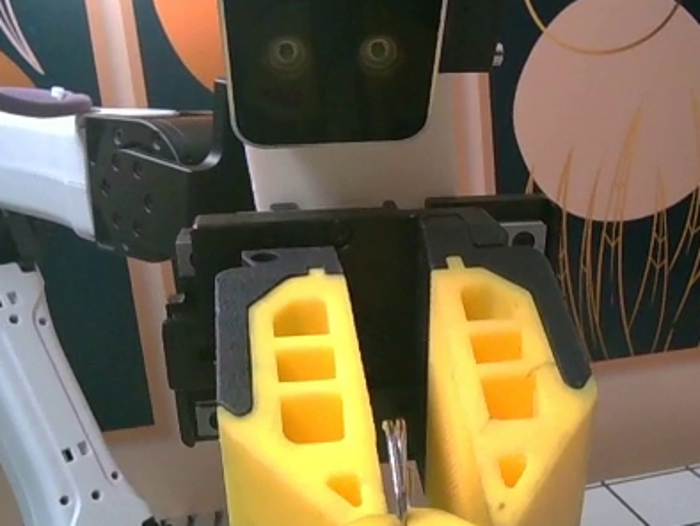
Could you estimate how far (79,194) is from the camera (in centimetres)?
31.7

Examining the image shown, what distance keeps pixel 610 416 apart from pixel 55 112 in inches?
27.86

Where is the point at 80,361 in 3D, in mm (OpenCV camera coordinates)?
(-276, 102, 732)

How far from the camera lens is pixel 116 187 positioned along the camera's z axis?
293mm

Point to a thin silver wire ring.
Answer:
(395, 473)

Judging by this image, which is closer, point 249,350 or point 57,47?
point 249,350

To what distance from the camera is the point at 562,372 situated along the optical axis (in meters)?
0.12

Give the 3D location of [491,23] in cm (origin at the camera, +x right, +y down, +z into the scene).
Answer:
(2.9, -5.0, 14.6)

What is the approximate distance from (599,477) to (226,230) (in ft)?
2.53

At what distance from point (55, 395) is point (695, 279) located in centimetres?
69.7

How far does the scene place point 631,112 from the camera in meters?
0.77

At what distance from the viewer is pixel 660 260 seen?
2.614 feet

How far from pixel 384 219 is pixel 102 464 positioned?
0.35m

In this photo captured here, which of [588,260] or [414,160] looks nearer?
[414,160]

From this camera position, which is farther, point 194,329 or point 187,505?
point 187,505

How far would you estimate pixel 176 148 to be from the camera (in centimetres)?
27.8

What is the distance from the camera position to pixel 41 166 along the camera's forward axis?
33.6cm

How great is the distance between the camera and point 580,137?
769 mm
